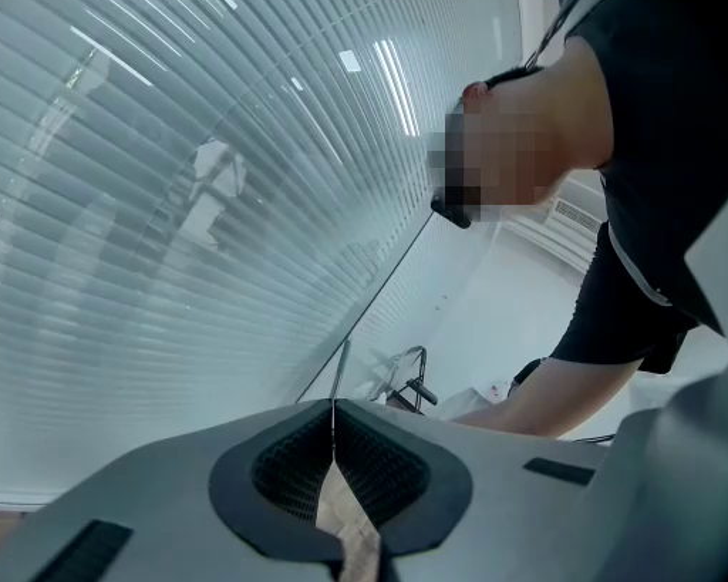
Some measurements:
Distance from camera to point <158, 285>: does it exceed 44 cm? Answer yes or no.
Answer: no
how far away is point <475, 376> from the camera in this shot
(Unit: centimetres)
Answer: Looks like 250.9 cm.
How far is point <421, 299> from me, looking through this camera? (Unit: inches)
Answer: Around 46.7 in.
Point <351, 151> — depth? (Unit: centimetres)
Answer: It's 31.3 cm away.
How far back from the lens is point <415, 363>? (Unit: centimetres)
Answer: Its depth is about 262.7 cm.
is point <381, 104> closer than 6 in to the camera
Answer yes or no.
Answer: no
